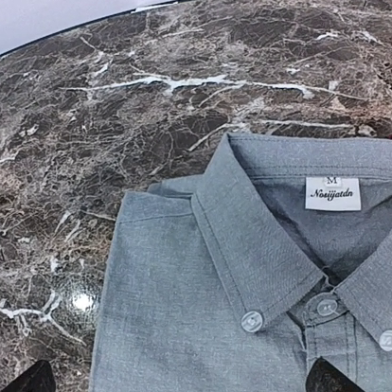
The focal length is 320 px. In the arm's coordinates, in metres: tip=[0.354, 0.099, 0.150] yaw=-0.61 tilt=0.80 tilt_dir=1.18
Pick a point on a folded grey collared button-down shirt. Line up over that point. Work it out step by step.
Folded grey collared button-down shirt: pixel (198, 348)
Where the gripper would land: (214, 356)
Error right in the picture ≈ -0.010 m
Error up in the picture ≈ 0.004 m
Picture right, in the arm's axes = (cos(yaw), sin(yaw)) = (cos(-0.61), sin(-0.61)) = (0.820, -0.573)
Picture up, in the arm's axes = (-sin(yaw), cos(yaw)) = (0.573, 0.820)
Move = error right * picture right + error up * picture up = -0.010 * (0.820, -0.573) + 0.004 * (0.573, 0.820) = (-0.006, 0.009) m
Target = tip + move = (0.354, 0.099) + (-0.006, 0.009) = (0.348, 0.108) m
Distance to move = sqrt((-0.006)^2 + 0.009^2) = 0.011 m
Already lined up (within 0.02 m)? 0.011 < 0.02, so yes
